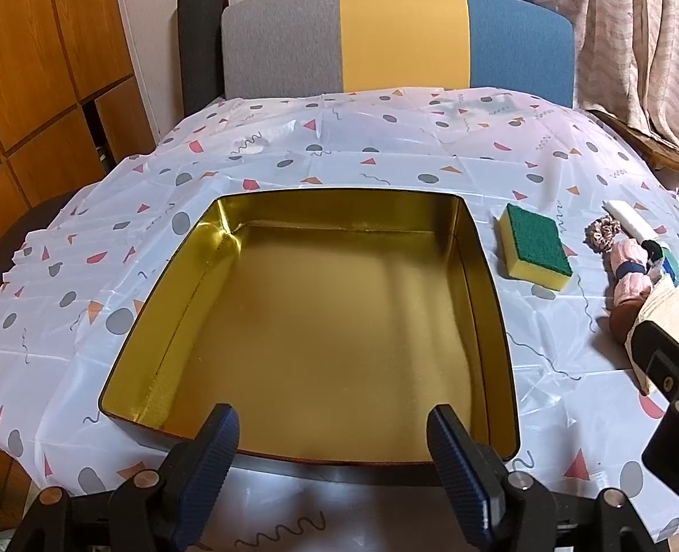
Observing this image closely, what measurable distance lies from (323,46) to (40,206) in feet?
2.929

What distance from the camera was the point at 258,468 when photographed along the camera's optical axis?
0.202m

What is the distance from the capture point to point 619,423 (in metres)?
0.208

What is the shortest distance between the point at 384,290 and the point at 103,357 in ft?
0.922

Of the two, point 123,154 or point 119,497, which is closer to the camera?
point 119,497

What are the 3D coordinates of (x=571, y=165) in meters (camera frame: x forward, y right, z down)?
(0.511, 0.415, -0.211)

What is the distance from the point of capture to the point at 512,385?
187 mm

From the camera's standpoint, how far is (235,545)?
17.7 cm

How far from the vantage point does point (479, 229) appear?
39.5cm

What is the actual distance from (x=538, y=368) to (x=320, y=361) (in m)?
0.185

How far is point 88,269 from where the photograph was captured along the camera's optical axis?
0.396 m

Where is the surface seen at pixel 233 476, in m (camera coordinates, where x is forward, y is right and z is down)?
(0.205, -0.073, 0.136)

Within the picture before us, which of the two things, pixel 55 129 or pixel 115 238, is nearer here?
pixel 115 238

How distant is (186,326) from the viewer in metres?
0.308

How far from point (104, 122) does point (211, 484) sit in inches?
54.01

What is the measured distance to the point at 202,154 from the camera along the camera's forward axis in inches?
23.31

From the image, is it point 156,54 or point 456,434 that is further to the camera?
point 156,54
